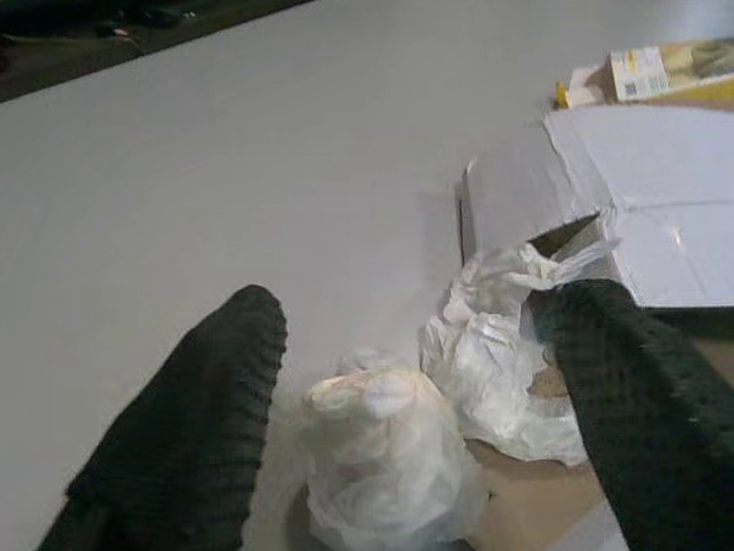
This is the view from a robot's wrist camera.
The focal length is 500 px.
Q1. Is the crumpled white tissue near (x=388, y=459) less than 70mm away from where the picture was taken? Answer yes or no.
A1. No

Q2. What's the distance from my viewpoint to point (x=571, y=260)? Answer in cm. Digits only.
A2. 18.1

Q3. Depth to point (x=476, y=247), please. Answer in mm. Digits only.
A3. 242

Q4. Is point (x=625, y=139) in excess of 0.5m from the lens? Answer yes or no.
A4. No

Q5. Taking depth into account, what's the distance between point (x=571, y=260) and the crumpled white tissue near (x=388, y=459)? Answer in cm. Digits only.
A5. 10.1

